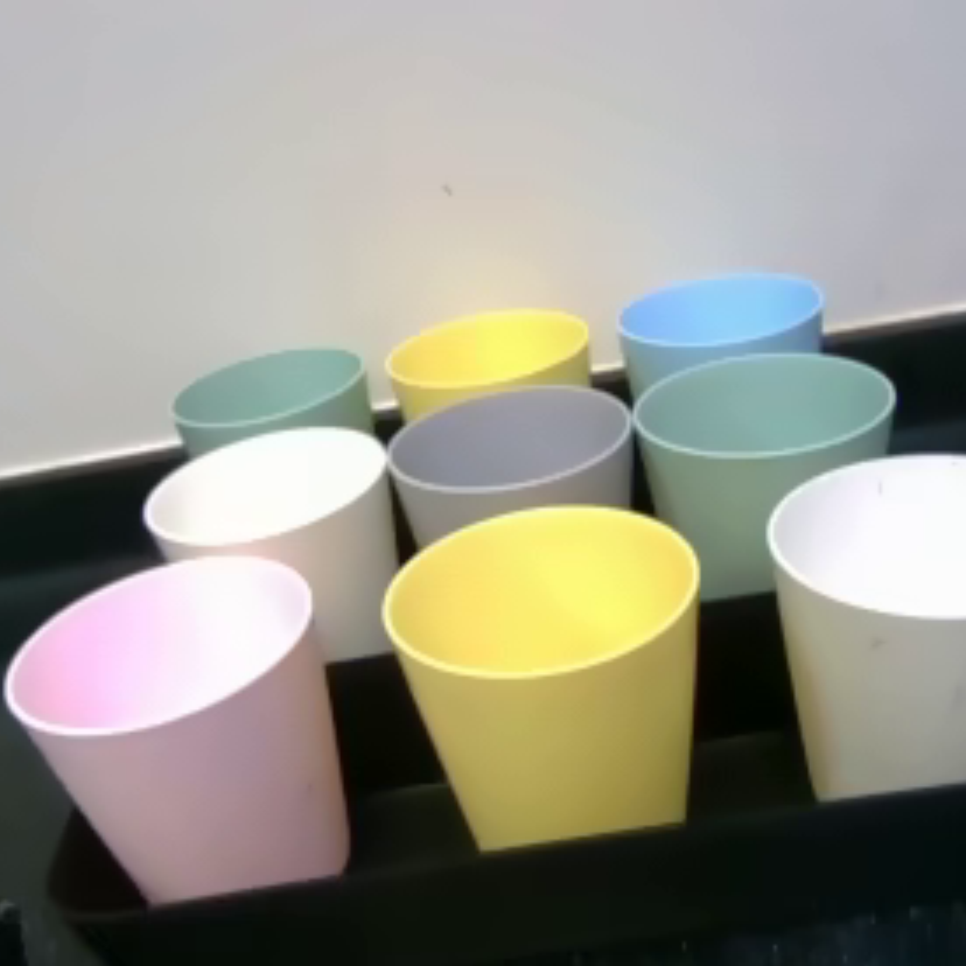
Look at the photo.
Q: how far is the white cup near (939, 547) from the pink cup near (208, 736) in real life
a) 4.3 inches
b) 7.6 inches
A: b) 7.6 inches
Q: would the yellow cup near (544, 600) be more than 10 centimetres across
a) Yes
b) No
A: b) No
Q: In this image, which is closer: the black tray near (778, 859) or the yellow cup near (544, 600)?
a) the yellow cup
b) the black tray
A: b) the black tray
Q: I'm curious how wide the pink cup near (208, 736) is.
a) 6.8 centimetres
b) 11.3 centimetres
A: a) 6.8 centimetres
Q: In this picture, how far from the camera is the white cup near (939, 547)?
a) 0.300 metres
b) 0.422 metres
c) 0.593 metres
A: a) 0.300 metres
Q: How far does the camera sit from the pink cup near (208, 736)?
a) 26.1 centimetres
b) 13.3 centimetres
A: a) 26.1 centimetres
